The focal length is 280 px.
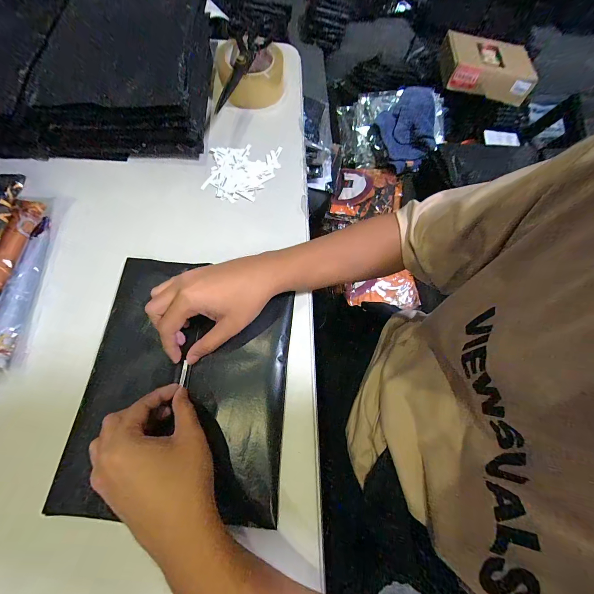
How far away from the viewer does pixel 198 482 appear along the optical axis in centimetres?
22.6

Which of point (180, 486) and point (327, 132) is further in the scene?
point (327, 132)

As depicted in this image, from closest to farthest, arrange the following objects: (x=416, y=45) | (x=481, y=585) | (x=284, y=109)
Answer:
(x=481, y=585) < (x=284, y=109) < (x=416, y=45)

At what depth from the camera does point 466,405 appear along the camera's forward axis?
1.036 feet

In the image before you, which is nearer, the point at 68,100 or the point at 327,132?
the point at 68,100

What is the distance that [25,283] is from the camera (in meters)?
0.351

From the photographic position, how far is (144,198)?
418 mm

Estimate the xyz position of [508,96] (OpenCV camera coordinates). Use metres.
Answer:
(0.685, -0.649, 0.905)

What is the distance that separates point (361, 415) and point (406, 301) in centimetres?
44.0

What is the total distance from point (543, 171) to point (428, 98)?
0.830 metres

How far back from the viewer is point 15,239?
34.4 cm

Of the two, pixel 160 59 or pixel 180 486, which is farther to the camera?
pixel 160 59

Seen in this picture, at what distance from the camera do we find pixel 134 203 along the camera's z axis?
1.371 feet

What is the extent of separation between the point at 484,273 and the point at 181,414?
13.85 inches

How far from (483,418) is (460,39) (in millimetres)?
1208

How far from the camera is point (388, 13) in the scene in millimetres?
1117

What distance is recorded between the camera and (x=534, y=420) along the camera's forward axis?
222 millimetres

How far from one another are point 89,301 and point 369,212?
2.370 feet

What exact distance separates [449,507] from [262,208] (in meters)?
0.430

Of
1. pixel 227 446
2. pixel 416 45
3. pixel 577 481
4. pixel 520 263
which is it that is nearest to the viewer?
pixel 577 481

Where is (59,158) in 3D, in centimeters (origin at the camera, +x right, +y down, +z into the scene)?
(-37.3, -21.7, 43.8)

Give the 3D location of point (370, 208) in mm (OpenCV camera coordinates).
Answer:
(217, -263, 830)

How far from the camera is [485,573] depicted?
0.217 metres
